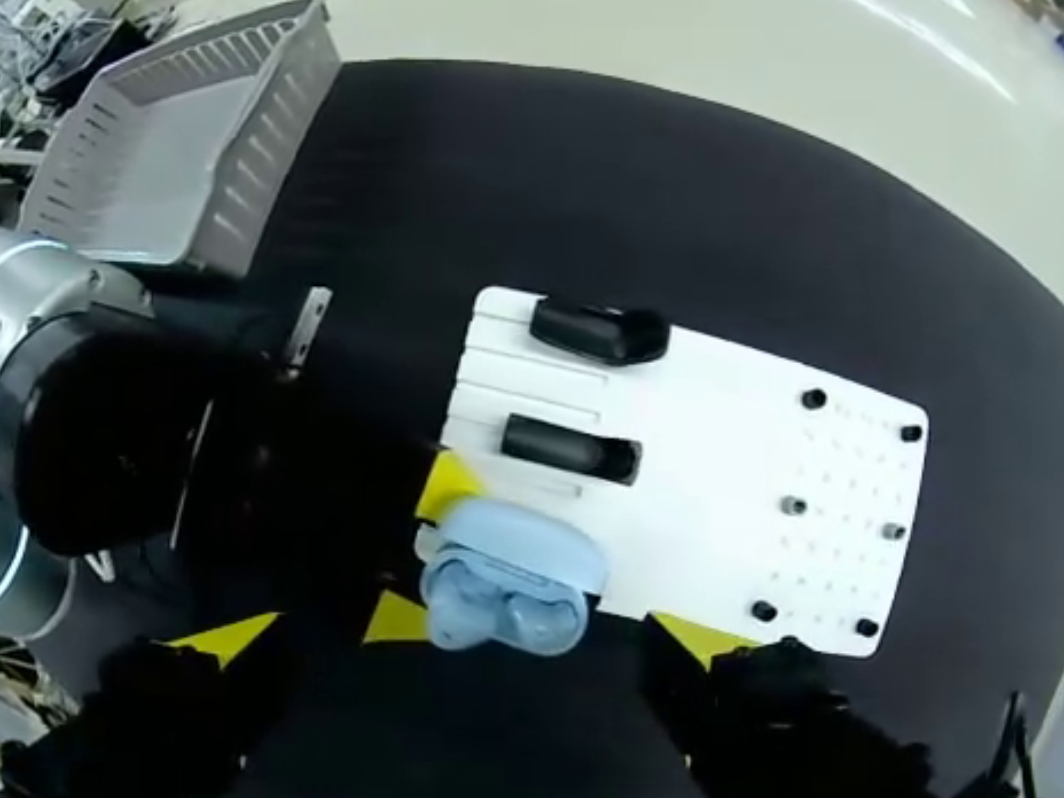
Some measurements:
**How wide should I open the fingers to get around the light blue earbud case?**
4.8 cm

